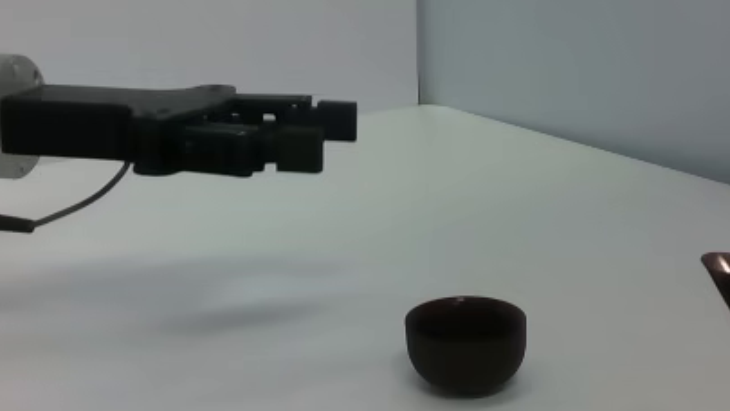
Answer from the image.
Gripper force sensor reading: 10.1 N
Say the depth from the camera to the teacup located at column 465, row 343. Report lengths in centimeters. 43.6
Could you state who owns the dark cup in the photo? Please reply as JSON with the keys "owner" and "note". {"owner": null, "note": "The owner cannot be determined from the photo."}
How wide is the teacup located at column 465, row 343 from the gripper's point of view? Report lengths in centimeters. 4.8
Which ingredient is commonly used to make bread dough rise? Yeast
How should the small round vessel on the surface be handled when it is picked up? Grip it gently by its sides and keep it upright.
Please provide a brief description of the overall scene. A black robotic gripper extends from the left above a plain white surface. A small, dark, rounded cup stands on the surface near the bottom of the view, and part of another dark, shiny object is visible at the right edge. Pale, plain walls form the background.
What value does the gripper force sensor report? 10.1 N
